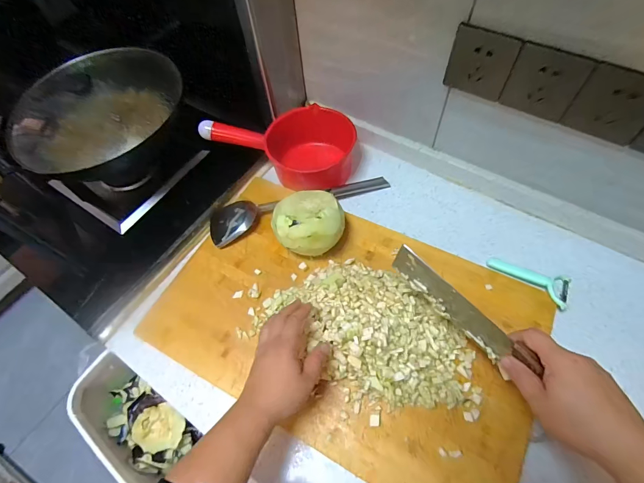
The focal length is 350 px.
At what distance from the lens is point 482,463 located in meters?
0.429

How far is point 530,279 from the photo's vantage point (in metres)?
0.552

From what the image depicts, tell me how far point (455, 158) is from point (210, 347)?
53.6 cm

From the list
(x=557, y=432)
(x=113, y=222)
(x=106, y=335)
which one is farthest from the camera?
(x=113, y=222)

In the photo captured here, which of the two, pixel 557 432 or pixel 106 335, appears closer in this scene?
pixel 557 432

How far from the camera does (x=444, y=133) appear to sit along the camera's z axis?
62.0 cm

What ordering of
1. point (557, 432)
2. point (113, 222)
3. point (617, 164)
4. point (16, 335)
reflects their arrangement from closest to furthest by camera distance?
1. point (557, 432)
2. point (617, 164)
3. point (113, 222)
4. point (16, 335)

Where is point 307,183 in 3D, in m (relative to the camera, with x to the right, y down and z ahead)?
(-0.028, -0.108, 0.650)

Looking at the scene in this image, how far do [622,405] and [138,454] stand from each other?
0.676 metres

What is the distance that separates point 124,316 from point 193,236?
0.568 ft

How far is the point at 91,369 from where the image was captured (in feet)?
2.008

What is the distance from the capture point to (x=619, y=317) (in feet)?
1.750

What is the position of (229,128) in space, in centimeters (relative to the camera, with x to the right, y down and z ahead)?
(-17.2, -21.0, 64.3)

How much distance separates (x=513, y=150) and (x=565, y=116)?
0.093m

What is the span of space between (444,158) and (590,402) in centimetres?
47.6

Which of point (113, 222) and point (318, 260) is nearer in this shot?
point (318, 260)

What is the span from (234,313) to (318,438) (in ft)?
0.706

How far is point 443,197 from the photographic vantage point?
65.1 centimetres

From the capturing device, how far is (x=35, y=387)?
4.560 ft

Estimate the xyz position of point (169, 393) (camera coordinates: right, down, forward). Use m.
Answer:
(-0.226, 0.224, 0.512)

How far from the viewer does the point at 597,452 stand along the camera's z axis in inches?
10.70

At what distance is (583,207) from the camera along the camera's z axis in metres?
0.576
